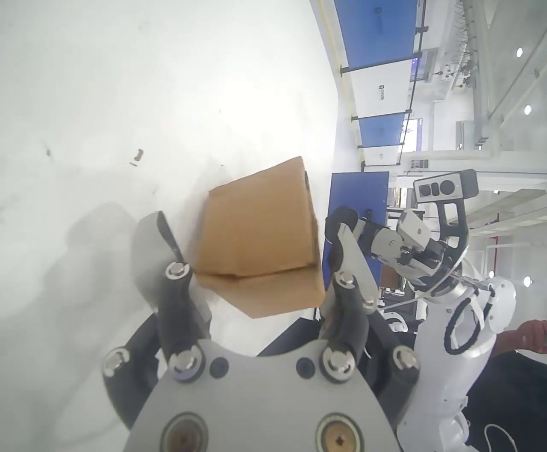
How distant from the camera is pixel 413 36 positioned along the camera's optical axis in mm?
2492

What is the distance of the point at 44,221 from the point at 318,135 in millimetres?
463

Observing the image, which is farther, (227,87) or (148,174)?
(227,87)

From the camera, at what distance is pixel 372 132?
15.575 ft

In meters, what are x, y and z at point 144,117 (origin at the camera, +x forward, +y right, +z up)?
(0.126, -0.077, 0.069)

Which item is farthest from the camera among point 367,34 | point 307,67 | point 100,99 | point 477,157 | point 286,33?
point 477,157

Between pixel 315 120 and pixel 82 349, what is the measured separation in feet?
1.536

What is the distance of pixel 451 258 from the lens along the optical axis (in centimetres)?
23.9

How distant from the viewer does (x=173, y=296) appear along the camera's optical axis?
3.13 inches

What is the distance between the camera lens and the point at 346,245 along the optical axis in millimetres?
116

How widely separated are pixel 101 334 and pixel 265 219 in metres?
0.118

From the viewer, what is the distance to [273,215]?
13.0 cm

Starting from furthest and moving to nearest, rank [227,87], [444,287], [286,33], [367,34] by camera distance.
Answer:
[367,34] > [286,33] > [444,287] > [227,87]

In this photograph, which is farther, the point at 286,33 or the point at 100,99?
the point at 286,33

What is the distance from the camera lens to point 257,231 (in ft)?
0.420

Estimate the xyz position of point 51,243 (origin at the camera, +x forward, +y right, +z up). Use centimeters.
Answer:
(9.2, -10.3, -0.8)

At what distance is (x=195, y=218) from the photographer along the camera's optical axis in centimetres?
16.9

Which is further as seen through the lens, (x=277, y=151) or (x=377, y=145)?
(x=377, y=145)

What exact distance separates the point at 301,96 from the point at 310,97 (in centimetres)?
4.8

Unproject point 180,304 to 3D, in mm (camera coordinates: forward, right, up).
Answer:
(77, -32, -30)

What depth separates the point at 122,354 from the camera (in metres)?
0.070

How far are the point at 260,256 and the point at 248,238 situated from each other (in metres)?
0.013

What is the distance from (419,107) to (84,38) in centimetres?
723.4
